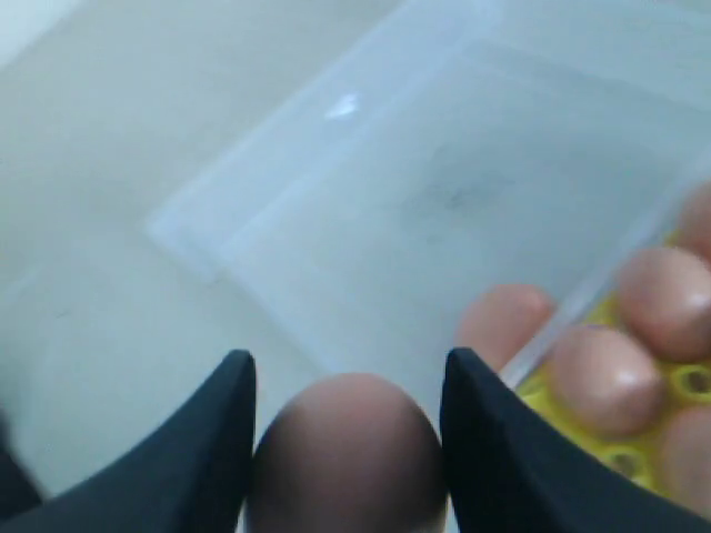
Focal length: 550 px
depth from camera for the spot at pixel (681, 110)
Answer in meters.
0.373

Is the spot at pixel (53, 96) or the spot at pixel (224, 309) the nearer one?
spot at pixel (224, 309)

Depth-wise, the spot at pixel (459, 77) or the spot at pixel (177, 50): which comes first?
spot at pixel (459, 77)

